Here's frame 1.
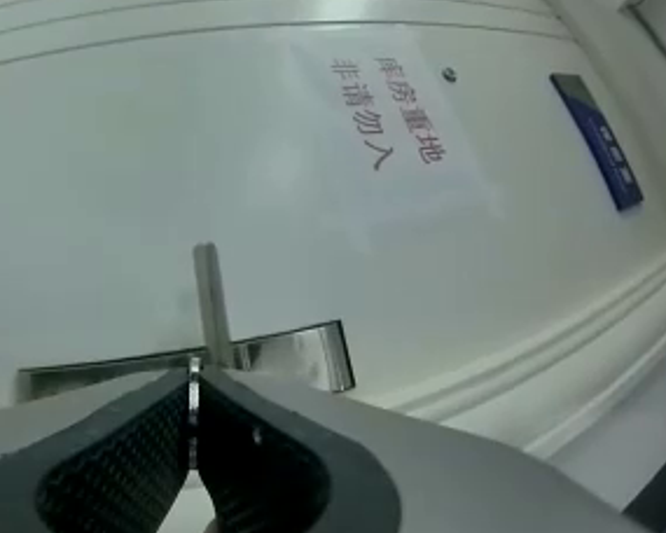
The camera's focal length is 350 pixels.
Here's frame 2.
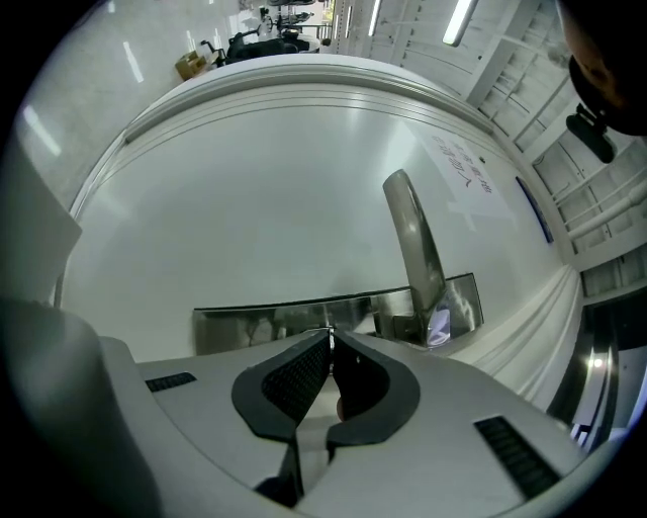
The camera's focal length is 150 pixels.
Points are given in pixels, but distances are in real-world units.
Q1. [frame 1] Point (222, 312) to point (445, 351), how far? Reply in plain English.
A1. The distance is about 26.6 cm.

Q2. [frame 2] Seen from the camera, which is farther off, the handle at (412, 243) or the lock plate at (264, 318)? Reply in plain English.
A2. I'd go with the lock plate.

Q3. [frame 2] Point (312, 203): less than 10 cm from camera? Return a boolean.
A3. false

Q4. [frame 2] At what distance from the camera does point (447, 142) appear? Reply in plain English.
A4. Somewhere near 29.2 cm.

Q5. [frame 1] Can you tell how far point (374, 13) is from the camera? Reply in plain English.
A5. 55.8 cm or so.

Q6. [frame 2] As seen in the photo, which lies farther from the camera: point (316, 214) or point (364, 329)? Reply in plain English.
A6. That would be point (316, 214).

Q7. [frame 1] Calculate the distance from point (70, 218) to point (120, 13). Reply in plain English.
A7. Looks like 35.8 cm.

